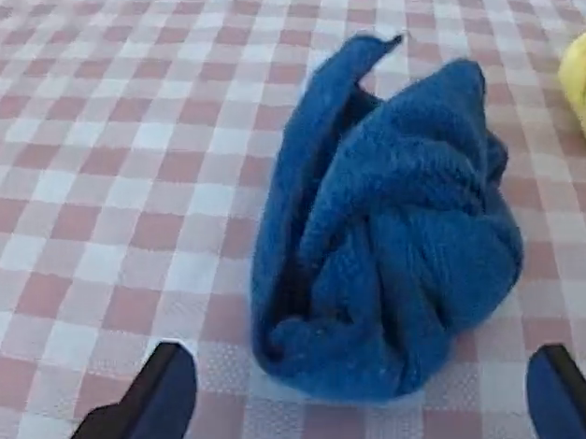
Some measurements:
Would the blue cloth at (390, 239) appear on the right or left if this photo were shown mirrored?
left
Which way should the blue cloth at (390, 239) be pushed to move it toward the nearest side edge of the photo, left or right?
right
